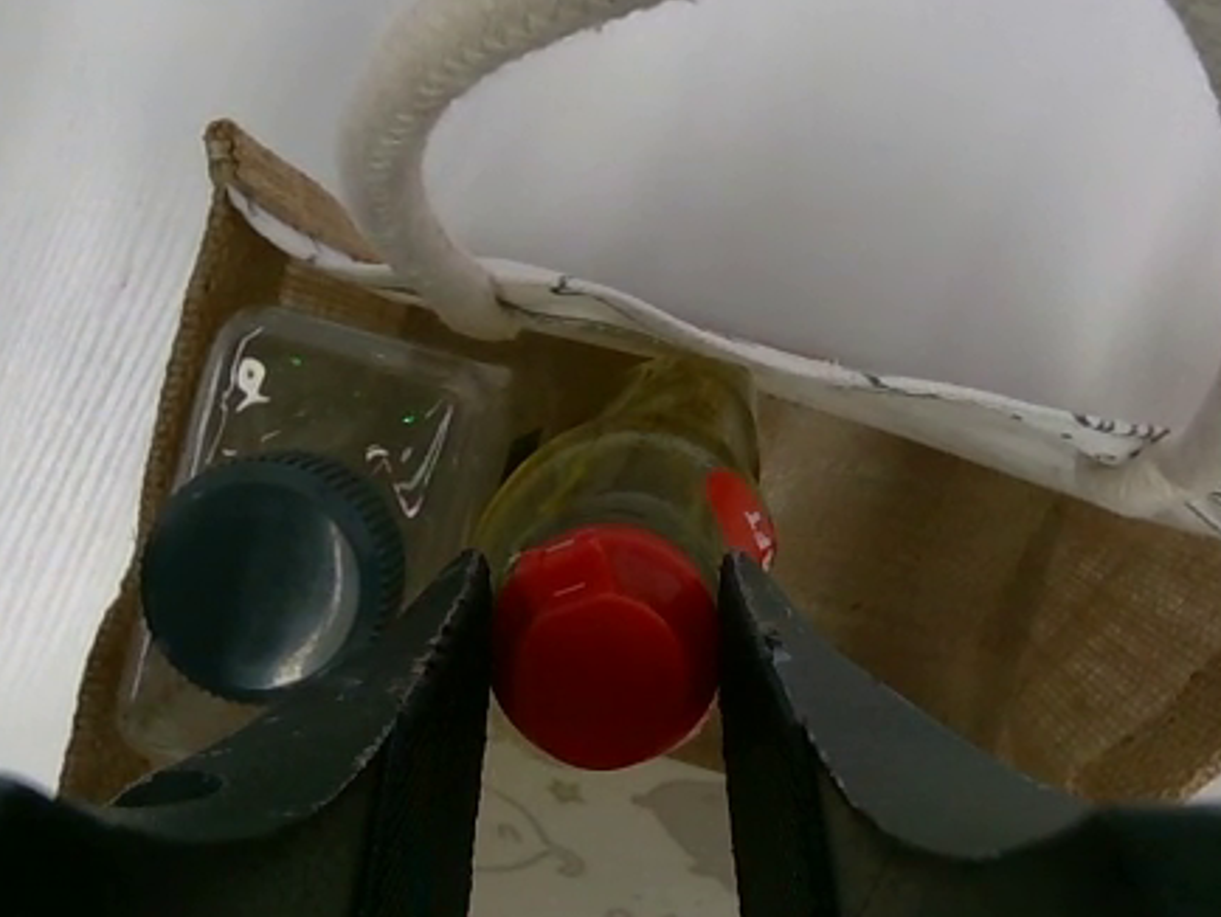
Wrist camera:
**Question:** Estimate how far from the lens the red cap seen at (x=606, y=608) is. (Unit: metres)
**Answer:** 0.127 meters.

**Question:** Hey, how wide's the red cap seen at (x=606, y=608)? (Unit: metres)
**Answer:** 0.026 meters.

